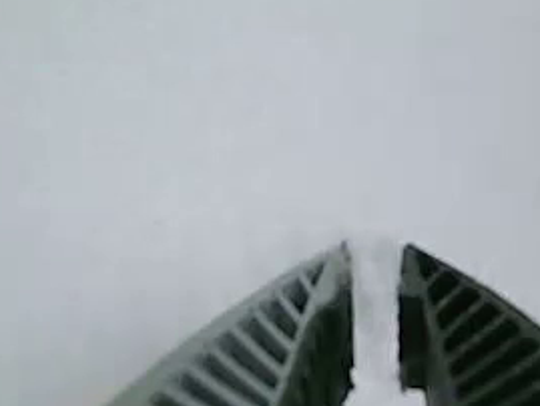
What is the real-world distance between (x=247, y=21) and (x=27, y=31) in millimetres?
86

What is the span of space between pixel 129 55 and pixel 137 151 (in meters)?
0.05

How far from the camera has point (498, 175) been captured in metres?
0.26

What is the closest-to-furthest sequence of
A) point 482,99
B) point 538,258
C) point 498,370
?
1. point 498,370
2. point 538,258
3. point 482,99

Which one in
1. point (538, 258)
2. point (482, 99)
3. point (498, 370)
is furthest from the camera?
point (482, 99)

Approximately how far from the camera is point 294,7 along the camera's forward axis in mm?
337

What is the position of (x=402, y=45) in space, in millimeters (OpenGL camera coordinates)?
(46, 55, -311)

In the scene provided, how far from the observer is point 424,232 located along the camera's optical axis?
257 mm

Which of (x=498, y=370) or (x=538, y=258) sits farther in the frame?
(x=538, y=258)

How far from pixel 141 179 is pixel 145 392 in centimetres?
19.2

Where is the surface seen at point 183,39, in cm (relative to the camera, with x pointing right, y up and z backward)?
(-3.2, 6.0, -33.7)

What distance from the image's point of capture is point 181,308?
0.26 metres

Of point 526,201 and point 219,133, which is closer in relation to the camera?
point 526,201

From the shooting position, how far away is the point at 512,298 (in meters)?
0.24

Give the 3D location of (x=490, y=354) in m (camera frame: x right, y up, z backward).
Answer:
(0.026, -0.018, -0.108)

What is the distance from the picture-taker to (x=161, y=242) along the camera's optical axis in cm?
27.6

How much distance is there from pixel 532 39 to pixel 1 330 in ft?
0.61

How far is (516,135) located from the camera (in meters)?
0.27

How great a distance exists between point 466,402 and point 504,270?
0.15m

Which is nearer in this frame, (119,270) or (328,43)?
(119,270)

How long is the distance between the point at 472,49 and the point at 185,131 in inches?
3.96

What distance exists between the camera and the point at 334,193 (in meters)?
0.27

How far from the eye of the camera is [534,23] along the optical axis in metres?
0.30
